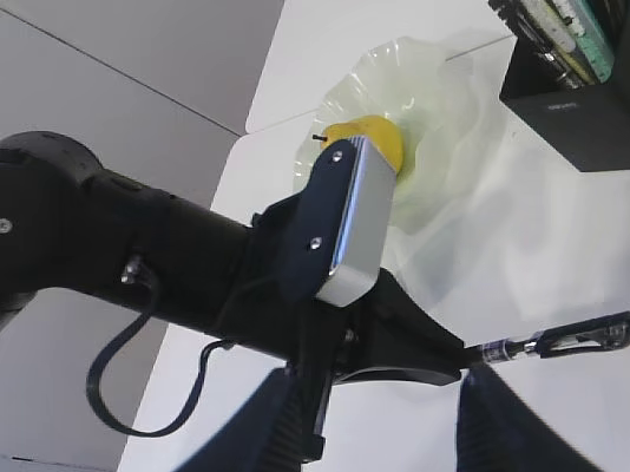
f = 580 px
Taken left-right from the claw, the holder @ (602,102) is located 13.1 centimetres to the right.
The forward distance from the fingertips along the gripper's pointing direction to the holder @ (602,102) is 22.9 centimetres.
